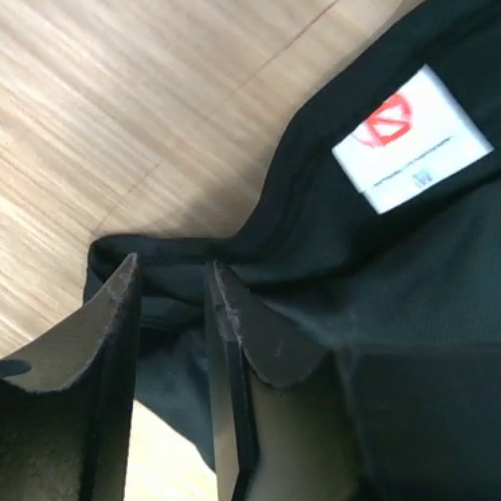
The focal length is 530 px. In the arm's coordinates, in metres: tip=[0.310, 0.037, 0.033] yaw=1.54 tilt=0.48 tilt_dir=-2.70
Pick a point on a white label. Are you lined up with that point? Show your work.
White label: pixel (411, 139)
Going straight down, the gripper lands at: (190, 241)
Error right in the image ~ 0.058 m
Error up in the image ~ 0.040 m
Image right, in the arm's axes = (cos(yaw), sin(yaw)) = (cos(1.54), sin(1.54)) = (0.031, 1.000)
Image up, in the arm's axes = (-sin(yaw), cos(yaw)) = (-1.000, 0.031)
Move = error right * image right + error up * image up = 0.058 * (0.031, 1.000) + 0.040 * (-1.000, 0.031) = (-0.038, 0.059) m
New position = tip + move = (0.310, 0.037) + (-0.038, 0.059) = (0.272, 0.096) m
Distance to move = sqrt((-0.038)**2 + 0.059**2) = 0.070 m
Lined up (within 0.02 m)? 0.070 >= 0.02, so no
